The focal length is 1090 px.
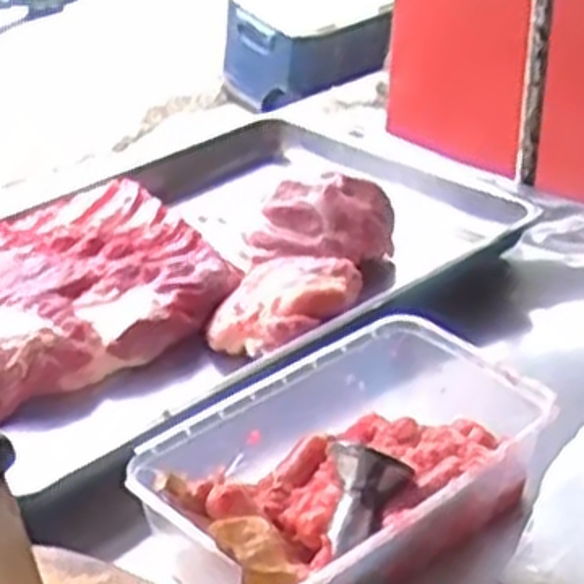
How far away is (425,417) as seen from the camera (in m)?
0.801

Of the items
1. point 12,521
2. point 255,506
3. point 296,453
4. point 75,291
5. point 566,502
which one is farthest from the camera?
point 75,291

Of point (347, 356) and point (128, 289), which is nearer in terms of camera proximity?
point (347, 356)

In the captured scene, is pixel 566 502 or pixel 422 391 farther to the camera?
pixel 422 391

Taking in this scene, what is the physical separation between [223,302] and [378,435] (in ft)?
0.763

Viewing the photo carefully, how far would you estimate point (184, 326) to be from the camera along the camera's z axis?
2.904 feet

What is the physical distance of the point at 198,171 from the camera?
128.5 centimetres

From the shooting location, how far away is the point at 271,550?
602 mm

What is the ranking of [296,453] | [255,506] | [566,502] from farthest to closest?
[296,453]
[255,506]
[566,502]

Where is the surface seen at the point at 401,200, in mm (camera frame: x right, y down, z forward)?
(108, -89, 1091)

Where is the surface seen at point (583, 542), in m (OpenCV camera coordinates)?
(0.161, 0.139, 0.597)

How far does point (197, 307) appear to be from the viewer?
2.963ft

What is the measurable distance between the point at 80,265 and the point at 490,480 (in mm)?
419

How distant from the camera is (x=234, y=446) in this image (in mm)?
712

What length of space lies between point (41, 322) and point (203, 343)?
0.431 ft

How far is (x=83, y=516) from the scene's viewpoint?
26.97 inches

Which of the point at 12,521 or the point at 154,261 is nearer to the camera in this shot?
the point at 12,521

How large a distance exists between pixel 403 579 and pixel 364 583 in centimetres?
3.0

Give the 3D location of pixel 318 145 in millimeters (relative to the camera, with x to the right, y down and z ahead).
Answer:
(29, -161, 1228)

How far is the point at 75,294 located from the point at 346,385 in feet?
0.867

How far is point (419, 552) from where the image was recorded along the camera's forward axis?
2.142 feet

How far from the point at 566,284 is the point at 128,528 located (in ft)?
1.646

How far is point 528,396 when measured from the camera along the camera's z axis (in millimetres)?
720
